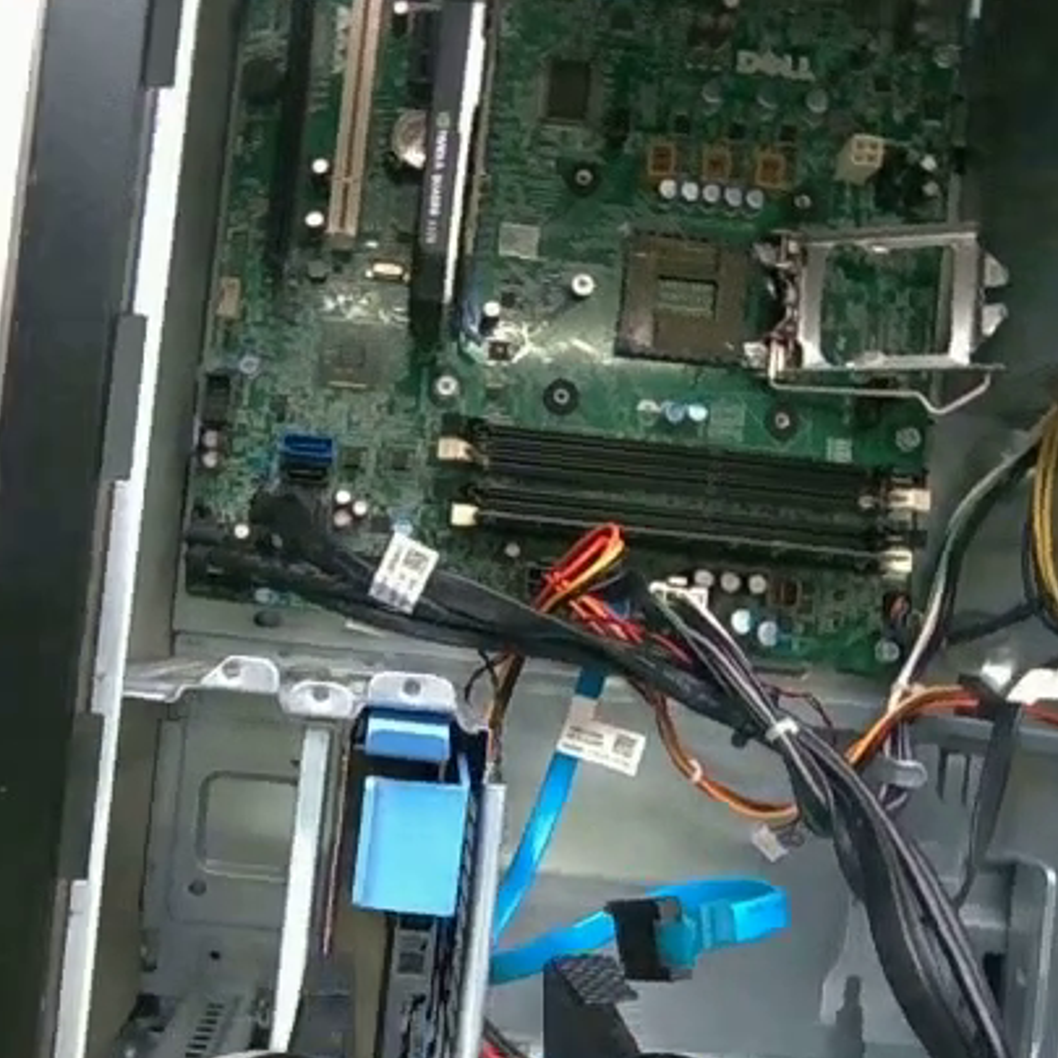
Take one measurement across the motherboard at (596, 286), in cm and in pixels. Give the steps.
Actual size ≈ 24.3 cm
Edges: (219, 242), (966, 331)
Apparent size = √((966 − 219)² + (331 − 242)²) = 752 px
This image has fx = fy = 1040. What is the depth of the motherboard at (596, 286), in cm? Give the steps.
Depth = focal length × actual size / apparent size = 1040 × 24.3 / 752 = 33.6 cm
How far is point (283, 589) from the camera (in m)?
0.298
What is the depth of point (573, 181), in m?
0.349
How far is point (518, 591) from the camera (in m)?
0.345
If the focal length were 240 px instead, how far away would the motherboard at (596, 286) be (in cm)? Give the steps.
Depth = focal length × actual size / apparent size = 240 × 24.3 / 752 = 7.8 cm
